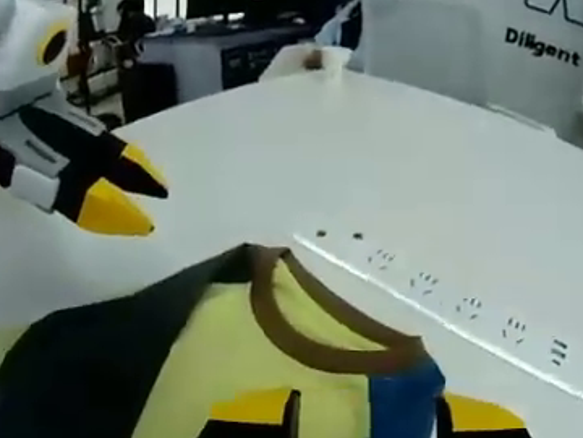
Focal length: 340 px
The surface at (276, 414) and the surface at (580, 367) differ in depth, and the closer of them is the surface at (276, 414).
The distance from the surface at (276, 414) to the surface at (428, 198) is 32.1 cm.
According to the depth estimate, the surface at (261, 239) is 30.8 cm from the camera.
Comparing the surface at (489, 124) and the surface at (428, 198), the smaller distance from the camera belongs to the surface at (428, 198).
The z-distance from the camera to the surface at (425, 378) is 18.3 cm.
